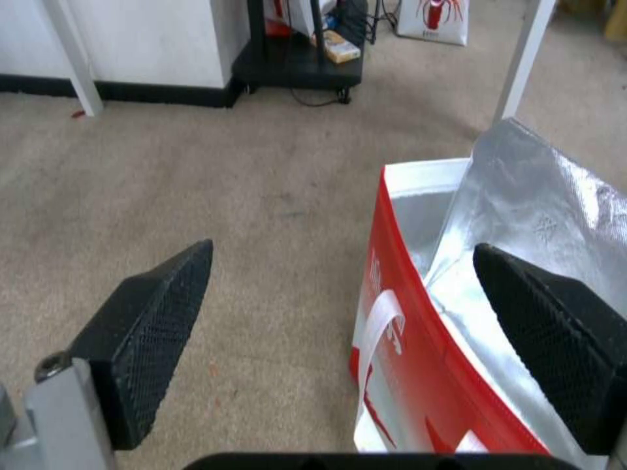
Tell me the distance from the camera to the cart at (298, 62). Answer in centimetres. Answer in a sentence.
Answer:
Judging by eye, the cart at (298, 62) is 102.4cm from the camera.
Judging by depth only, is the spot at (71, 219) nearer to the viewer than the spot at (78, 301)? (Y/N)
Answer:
N
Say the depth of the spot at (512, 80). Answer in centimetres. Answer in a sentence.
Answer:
The range from the camera to the spot at (512, 80) is 75.5cm.
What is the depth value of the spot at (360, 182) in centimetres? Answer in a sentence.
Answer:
The spot at (360, 182) is at a depth of 78.2cm.
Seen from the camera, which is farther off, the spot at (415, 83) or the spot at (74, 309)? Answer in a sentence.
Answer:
Of the spot at (415, 83) and the spot at (74, 309), the more remote from the camera is the spot at (415, 83).
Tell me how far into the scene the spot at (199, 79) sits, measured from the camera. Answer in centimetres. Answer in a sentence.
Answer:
The camera's distance to the spot at (199, 79) comes out to 97.9cm.
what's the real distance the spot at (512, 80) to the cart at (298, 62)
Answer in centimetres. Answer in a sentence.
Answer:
From the spot at (512, 80) to the cart at (298, 62) it is 61.1cm.
